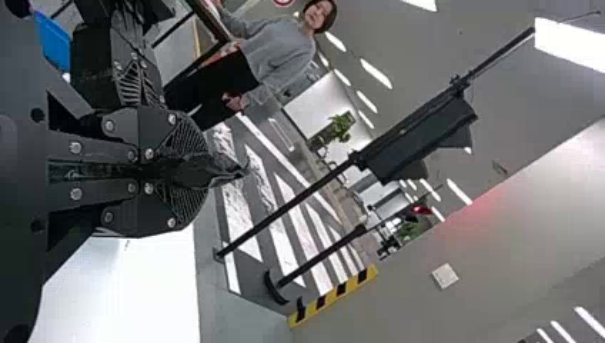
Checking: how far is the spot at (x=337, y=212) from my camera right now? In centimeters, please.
Close to 824.7 centimeters.
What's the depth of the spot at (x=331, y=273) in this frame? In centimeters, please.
441.5 centimeters, roughly.
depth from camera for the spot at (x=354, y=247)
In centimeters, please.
Roughly 720.1 centimeters from the viewpoint.
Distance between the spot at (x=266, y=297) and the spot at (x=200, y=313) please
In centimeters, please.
My estimate is 78.5 centimeters.
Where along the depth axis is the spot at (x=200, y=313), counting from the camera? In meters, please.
The spot at (x=200, y=313) sits about 1.640 meters away.
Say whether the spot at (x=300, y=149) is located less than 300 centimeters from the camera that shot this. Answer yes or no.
no
